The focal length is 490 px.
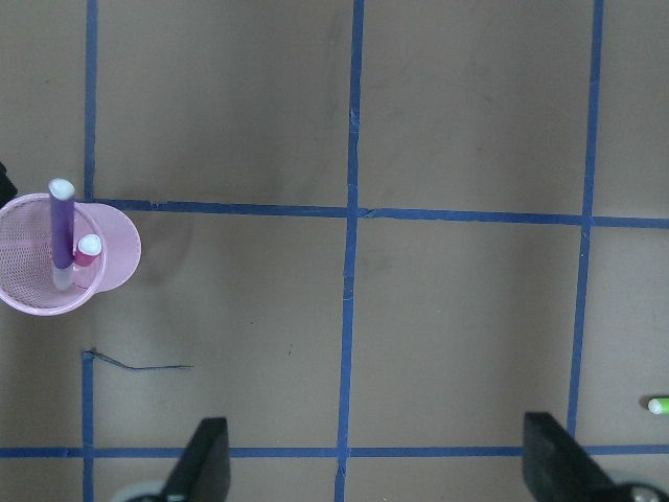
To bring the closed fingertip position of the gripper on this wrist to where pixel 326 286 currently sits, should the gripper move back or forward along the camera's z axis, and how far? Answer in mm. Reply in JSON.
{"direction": "forward", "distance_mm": 314}

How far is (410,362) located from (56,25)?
457 millimetres

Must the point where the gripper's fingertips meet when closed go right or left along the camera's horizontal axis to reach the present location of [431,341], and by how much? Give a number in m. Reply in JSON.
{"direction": "right", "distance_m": 0.083}

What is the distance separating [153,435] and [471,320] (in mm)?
332

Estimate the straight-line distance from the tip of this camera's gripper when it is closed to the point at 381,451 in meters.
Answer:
0.360

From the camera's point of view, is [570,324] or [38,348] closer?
[38,348]

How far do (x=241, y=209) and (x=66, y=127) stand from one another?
175 millimetres

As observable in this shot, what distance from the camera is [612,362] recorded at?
502 millimetres

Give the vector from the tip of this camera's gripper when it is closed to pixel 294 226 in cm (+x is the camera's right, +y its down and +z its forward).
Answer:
(-5.3, -8.1, 30.7)

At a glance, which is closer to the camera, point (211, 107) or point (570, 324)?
point (211, 107)

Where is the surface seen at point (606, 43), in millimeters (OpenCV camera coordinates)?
(267, -206, 479)

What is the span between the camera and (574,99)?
0.480 m

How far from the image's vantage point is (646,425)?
0.510 m

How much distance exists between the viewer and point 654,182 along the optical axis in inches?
19.38

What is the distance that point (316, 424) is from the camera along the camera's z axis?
1.583ft

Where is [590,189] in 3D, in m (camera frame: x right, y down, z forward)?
(0.254, -0.062, 0.488)

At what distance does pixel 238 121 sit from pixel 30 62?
0.635 ft

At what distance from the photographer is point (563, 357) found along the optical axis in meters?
0.497

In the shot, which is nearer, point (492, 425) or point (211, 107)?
point (211, 107)

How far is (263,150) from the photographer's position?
1.510ft

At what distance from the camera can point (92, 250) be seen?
1.134 ft

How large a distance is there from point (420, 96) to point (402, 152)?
0.056 metres

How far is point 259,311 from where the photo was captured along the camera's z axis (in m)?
0.470

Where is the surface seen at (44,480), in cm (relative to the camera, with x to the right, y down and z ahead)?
(-28.2, 22.1, 46.5)

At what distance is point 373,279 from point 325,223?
0.239 ft
